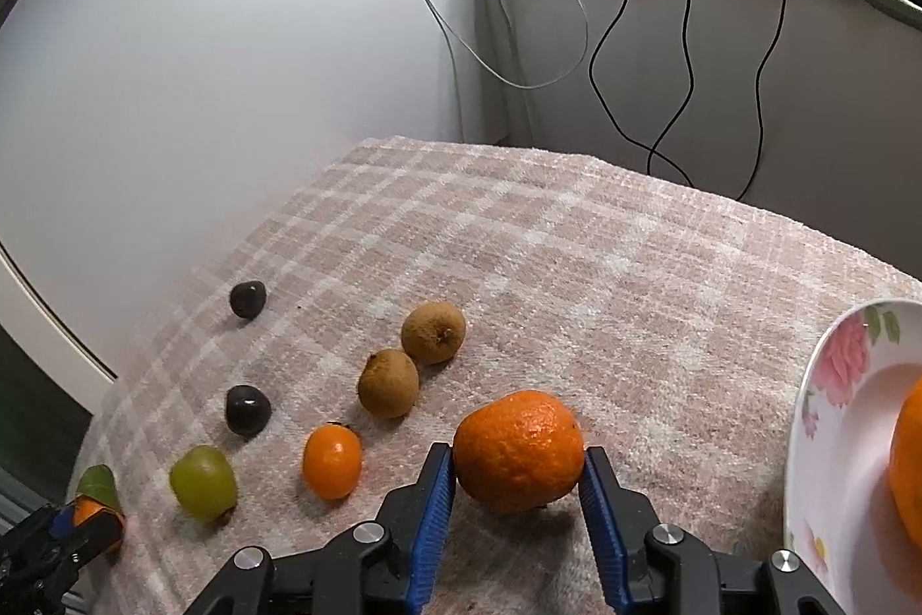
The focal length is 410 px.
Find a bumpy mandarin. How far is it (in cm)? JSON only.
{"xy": [518, 452], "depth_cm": 10.4}
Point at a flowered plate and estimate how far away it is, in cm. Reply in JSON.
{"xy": [833, 359], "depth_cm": 10.9}
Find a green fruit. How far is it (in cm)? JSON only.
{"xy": [203, 480], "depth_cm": 12.7}
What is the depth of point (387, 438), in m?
0.156
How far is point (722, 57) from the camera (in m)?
0.317
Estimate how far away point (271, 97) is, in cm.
27.3
